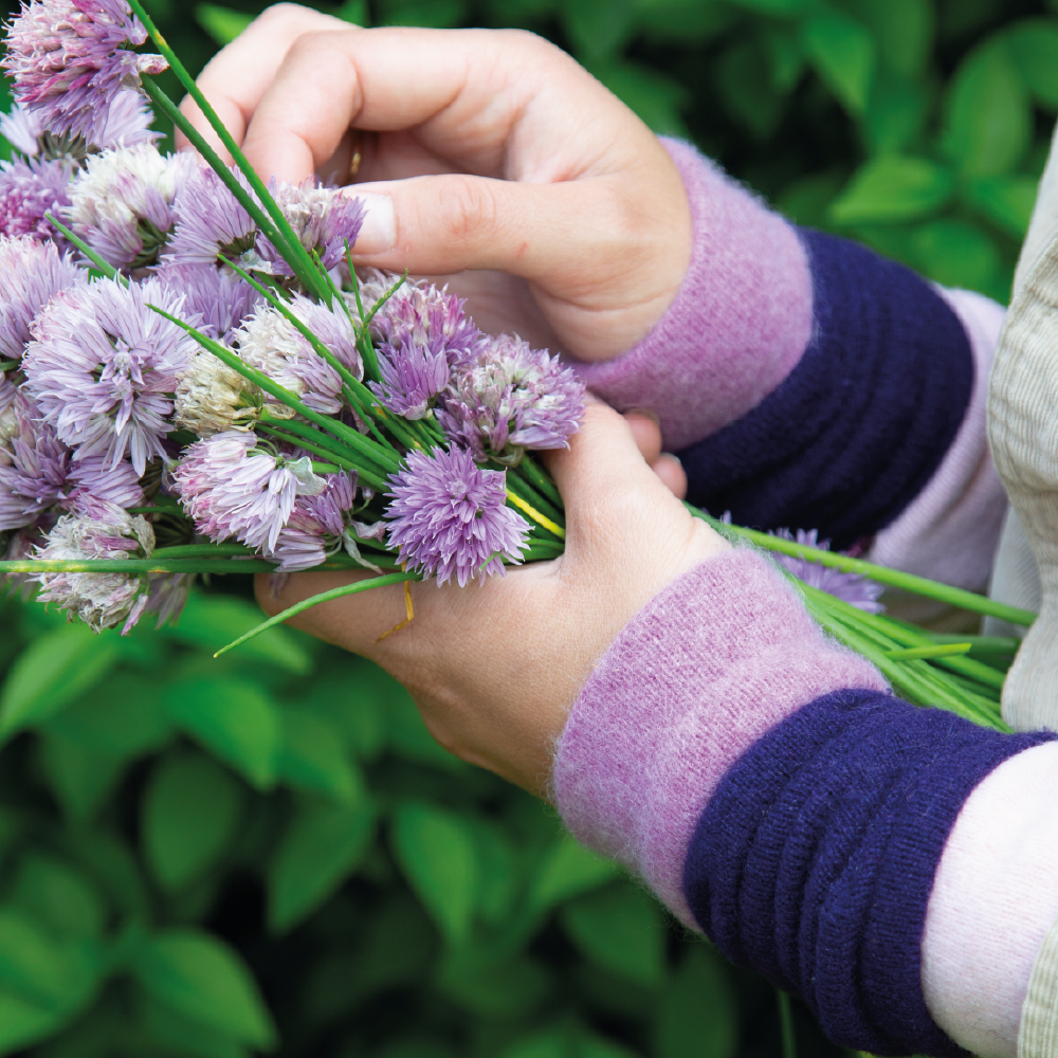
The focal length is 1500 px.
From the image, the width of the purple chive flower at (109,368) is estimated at 4.5 centimetres.
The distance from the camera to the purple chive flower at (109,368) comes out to 36.0 centimetres.
